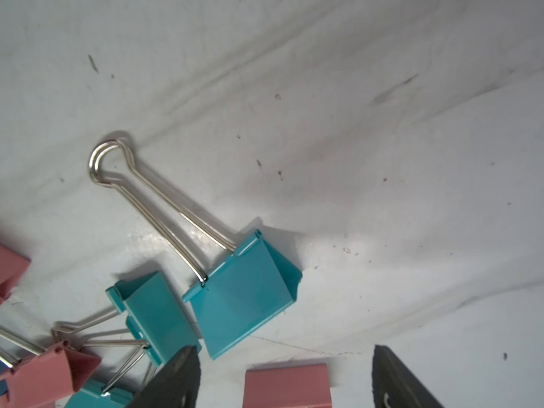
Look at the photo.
Prompt: Alignment to the teal binder clip at pixel x=246, y=291, two components please: lateral and vertical. Use inches.
Response: left by 0.7 in and up by 0.6 in

Prompt: Need the left-right offset of the pink clip at pixel x=48, y=377 wrt the fingertips. Use inches.
Response: left by 4.9 in

Prompt: Are my fingertips within 4 in of the salmon-pink clip at pixel x=283, y=390? Write 1 for yes and 0 for no.
Response: 1

Prompt: how far in front of the tool tip is the pink clip at pixel x=48, y=377, along the approach
Use inches.
Response: 0.6 in

Prompt: In the gripper's camera frame: up or down to point at the pink clip at pixel x=48, y=377?
Response: down

